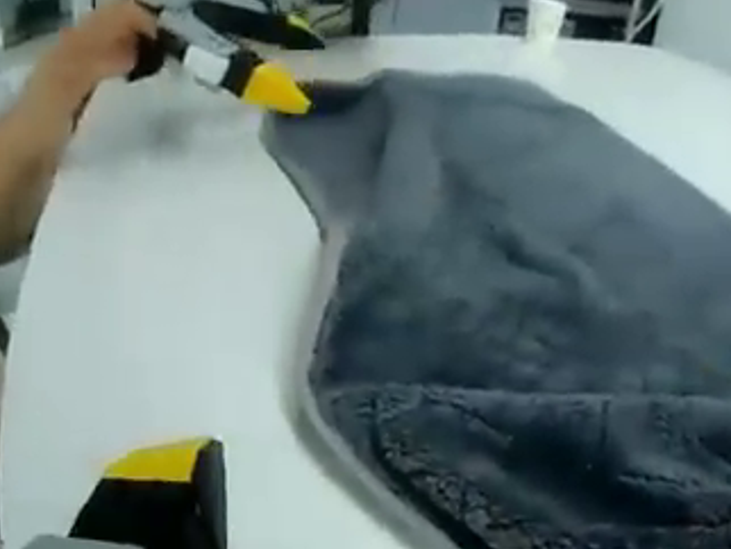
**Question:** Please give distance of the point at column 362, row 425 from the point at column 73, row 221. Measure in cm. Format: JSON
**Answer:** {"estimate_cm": 25.4}

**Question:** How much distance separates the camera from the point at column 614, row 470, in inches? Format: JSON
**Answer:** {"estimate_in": 5.1}

